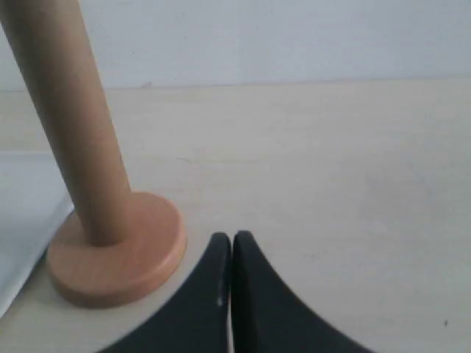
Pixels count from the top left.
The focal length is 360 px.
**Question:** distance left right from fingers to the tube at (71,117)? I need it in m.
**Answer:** Left by 0.114 m.

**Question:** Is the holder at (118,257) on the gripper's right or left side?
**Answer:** Left.

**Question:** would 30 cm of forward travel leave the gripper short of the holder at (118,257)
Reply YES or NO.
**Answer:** NO.

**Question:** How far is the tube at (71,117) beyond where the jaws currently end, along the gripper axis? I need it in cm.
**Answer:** About 15.4 cm.

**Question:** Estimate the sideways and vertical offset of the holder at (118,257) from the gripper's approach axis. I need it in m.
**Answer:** Left by 0.100 m and down by 0.119 m.

